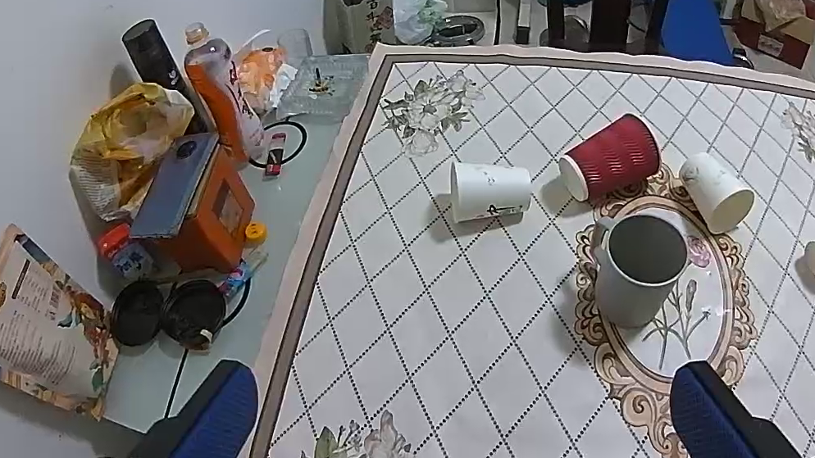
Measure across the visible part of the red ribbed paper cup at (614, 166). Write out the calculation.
Real span ≈ 7.8 cm
Edges: (593, 133), (627, 187)
Span in the image = √((627 − 593)² + (187 − 133)²) = 64 px
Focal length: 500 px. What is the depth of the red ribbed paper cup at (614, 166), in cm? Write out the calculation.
Depth = focal length × real span ÷ span in the image = 500 × 7.8 ÷ 64 = 60.9 cm
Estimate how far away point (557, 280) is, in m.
0.559
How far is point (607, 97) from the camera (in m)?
0.743
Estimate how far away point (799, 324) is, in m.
0.491
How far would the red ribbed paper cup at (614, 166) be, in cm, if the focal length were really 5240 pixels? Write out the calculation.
Depth = focal length × real span ÷ span in the image = 5240 × 7.8 ÷ 64 = 638.6 cm
